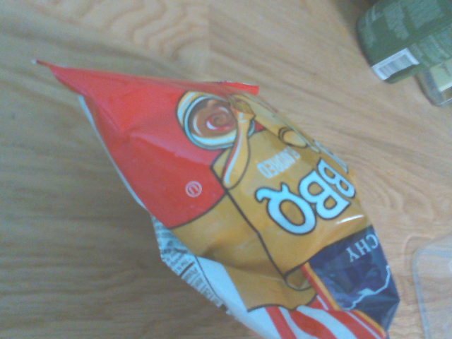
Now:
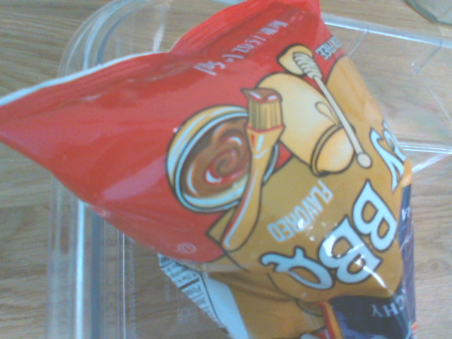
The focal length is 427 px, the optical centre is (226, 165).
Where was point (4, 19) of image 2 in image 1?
[356, 143]
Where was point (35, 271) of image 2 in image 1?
[404, 315]
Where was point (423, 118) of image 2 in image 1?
out of view
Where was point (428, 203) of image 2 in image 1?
out of view
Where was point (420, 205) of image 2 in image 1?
out of view
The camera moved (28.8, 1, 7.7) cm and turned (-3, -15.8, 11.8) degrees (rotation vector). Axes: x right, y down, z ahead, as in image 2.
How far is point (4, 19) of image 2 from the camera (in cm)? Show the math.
In image 1: (356, 143)
Lens distortion: small
With the camera's turn undone = (356, 143) rotated by (3, 15.8, -11.8) degrees = (490, 73)
Parallax in x = 490 - 4 = 486 px
Pixels from centre = 490 - 226 = 264 px
Depth = (focal length * move right - pixels from centre * move ahead) / parallax = (427 * 28.8 - 264 * 7.7) / 486 = (12297.6 - 2032.8) / 486 = 10264.8 / 486 = 21.1 cm
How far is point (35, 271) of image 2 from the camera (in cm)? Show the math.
In image 1: (404, 315)
Lens distortion: small
With the camera's turn undone = (404, 315) rotated by (3, 15.8, -11.8) degrees = (591, 256)
Parallax in x = 591 - 35 = 556 px
Pixels from centre = 591 - 226 = 365 px
Depth = (focal length * move right - pixels from centre * move ahead) / parallax = (427 * 28.8 - 365 * 7.7) / 556 = (12297.6 - 2810.5) / 556 = 9487.1 / 556 = 17.1 cm
